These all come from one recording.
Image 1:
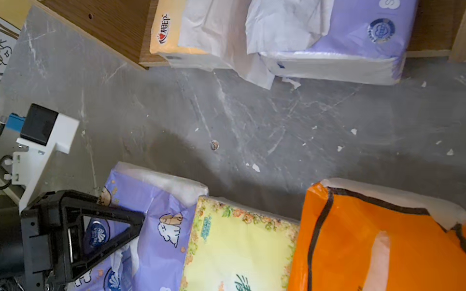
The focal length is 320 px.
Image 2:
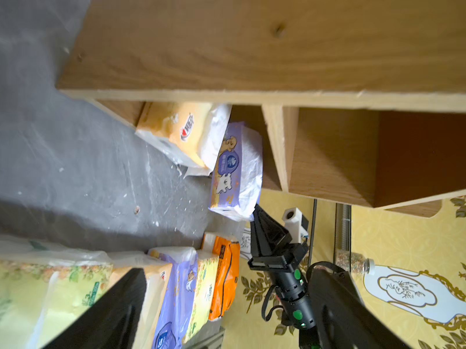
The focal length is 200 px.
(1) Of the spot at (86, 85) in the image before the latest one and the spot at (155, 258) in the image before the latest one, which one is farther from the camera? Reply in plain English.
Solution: Seen from the camera, of the spot at (155, 258) in the image before the latest one and the spot at (86, 85) in the image before the latest one the further one is the spot at (86, 85) in the image before the latest one.
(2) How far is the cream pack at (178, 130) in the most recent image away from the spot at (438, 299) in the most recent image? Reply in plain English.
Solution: The direct distance between the cream pack at (178, 130) in the most recent image and the spot at (438, 299) in the most recent image works out to 0.994 metres.
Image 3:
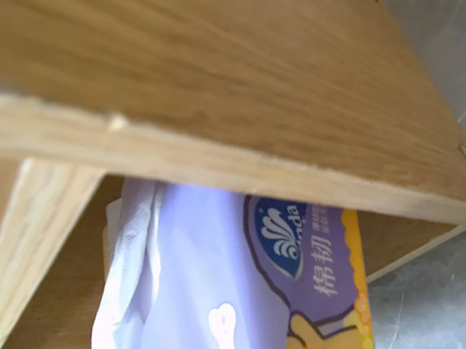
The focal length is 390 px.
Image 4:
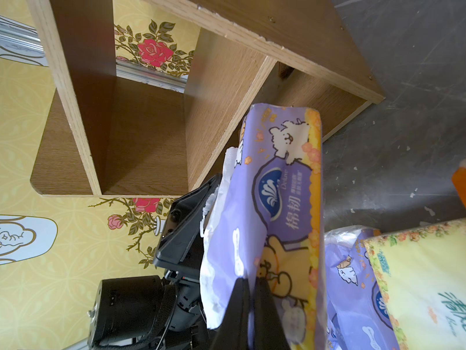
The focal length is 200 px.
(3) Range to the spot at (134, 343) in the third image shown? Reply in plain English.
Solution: The image puts the spot at (134, 343) in the third image shown at a depth of 0.119 metres.
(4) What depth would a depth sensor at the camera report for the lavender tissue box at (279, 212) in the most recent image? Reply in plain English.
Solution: Seen from the camera, the lavender tissue box at (279, 212) in the most recent image lies at a depth of 0.101 metres.
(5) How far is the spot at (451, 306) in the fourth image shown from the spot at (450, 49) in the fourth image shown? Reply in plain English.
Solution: Straight-line distance, the spot at (451, 306) in the fourth image shown to the spot at (450, 49) in the fourth image shown: 0.223 metres.
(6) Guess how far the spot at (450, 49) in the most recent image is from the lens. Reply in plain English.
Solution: From where the picture was taken, the spot at (450, 49) in the most recent image is about 0.182 metres away.
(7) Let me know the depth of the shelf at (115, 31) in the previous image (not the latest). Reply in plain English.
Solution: The depth of the shelf at (115, 31) in the previous image (not the latest) is 0.065 metres.
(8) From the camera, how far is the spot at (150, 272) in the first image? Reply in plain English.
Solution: The spot at (150, 272) in the first image appears at a camera distance of 0.294 metres.
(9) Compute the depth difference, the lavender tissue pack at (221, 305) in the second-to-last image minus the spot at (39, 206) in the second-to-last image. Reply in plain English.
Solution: The front-to-back separation from the spot at (39, 206) in the second-to-last image back to the lavender tissue pack at (221, 305) in the second-to-last image is 0.030 metres.
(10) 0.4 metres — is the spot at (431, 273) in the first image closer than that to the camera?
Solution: Yes.
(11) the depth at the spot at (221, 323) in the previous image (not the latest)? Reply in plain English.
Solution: The spot at (221, 323) in the previous image (not the latest) has a depth from the camera of 0.098 metres.
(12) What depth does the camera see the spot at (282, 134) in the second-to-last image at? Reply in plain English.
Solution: The distance between the lens and the spot at (282, 134) in the second-to-last image is 0.078 metres.
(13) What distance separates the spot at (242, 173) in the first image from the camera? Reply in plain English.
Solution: The image puts the spot at (242, 173) in the first image at a depth of 0.334 metres.
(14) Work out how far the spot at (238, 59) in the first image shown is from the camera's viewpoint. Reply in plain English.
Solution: The spot at (238, 59) in the first image shown appears at a camera distance of 0.297 metres.
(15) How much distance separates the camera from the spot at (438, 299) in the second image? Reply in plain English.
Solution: The spot at (438, 299) in the second image is at a depth of 0.695 metres.
